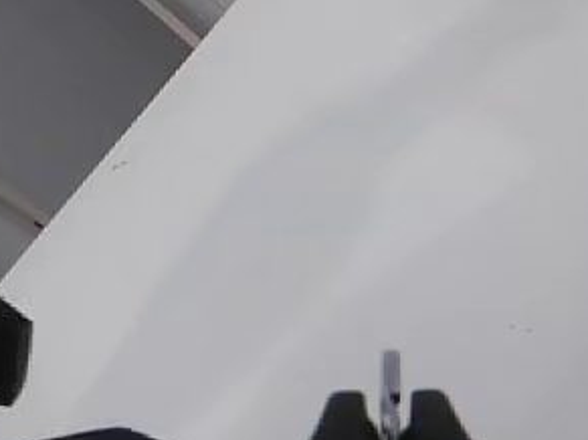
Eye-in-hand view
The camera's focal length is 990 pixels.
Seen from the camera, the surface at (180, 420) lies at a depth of 0.477 metres.
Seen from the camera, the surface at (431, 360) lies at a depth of 0.375 metres.
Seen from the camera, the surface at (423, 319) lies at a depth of 0.392 metres.
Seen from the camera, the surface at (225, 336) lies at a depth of 0.495 metres.
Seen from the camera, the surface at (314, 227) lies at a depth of 0.496 metres.
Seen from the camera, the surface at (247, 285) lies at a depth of 0.510 metres.
